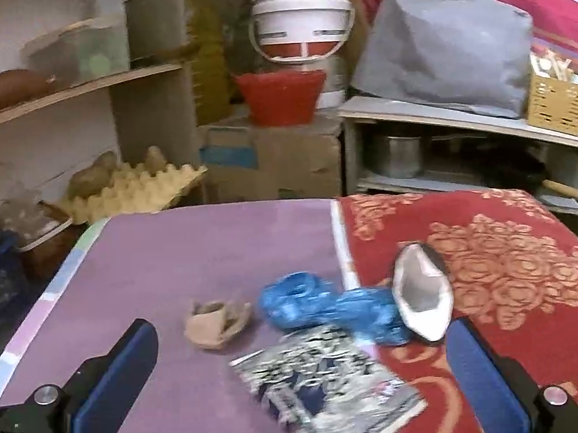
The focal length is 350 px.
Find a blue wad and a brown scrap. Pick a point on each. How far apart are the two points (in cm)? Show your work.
Blue wad: at (316, 302), depth ~ 27.1 cm
Brown scrap: at (216, 320), depth ~ 26.6 cm
Offset in the image plane ~ 8.0 cm
Depth offset = 27.1 - 26.6 = 0.5 cm
Distance = sqrt(offset in the image plane**2 + depth offset**2) = sqrt(8.0**2 + 0.5**2) = 8.0 cm
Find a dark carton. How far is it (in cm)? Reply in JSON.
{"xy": [419, 294], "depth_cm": 25.5}
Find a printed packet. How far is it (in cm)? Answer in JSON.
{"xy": [328, 397], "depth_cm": 22.7}
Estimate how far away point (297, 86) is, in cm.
77.8
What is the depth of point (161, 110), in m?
0.790
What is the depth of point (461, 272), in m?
0.352
